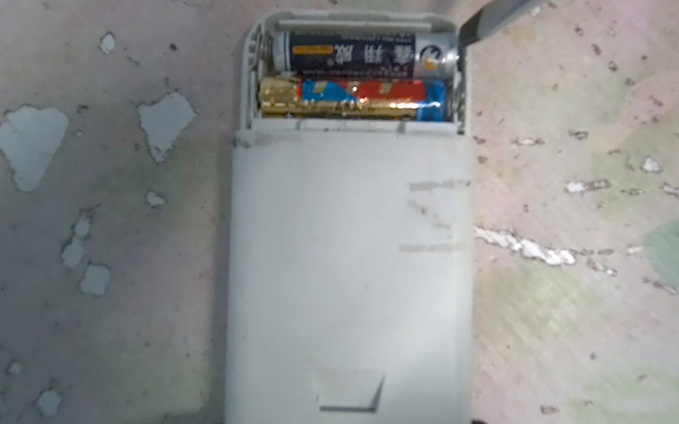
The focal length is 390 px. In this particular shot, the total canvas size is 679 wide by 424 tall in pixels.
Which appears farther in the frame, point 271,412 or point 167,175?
point 167,175

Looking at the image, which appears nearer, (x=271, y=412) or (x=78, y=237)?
(x=271, y=412)

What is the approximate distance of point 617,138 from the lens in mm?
100

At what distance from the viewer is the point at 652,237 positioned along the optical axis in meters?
0.098

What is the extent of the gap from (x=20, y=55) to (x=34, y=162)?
2.7 cm

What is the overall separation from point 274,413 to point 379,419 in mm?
22

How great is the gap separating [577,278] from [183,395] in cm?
10.3

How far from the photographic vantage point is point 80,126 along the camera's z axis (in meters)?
0.104

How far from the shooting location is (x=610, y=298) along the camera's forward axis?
0.322ft

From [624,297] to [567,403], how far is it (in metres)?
0.029

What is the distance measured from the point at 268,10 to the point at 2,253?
91 millimetres

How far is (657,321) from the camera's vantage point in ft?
0.320

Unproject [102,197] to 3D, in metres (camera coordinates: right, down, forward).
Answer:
(-0.061, -0.003, 0.103)

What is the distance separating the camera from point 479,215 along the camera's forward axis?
10.0 cm

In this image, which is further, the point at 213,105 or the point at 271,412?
the point at 213,105

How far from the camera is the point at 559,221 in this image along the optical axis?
99 millimetres

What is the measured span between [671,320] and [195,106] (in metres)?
0.132

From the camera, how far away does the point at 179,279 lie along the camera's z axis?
0.332ft

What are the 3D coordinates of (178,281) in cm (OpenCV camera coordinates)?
(-4.1, 1.7, 10.1)

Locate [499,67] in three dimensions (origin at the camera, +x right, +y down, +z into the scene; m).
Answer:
(0.042, -0.035, 0.101)

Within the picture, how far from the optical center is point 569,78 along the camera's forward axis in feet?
0.331
